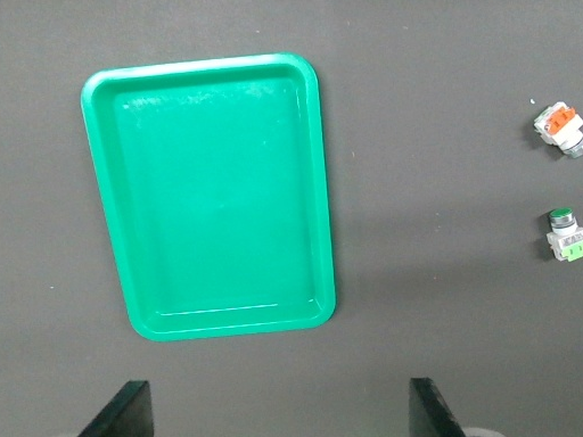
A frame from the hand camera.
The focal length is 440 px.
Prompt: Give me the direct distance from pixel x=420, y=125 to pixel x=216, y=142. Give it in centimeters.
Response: Looks like 24 centimeters.

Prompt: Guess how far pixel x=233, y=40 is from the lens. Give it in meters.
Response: Around 0.51 meters.

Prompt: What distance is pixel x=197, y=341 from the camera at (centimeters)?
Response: Approximately 60 centimeters.

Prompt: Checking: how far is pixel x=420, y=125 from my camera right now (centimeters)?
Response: Looks like 53 centimeters.

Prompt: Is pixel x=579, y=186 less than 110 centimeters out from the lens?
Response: Yes.

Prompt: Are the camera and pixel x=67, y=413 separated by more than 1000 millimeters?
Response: No.

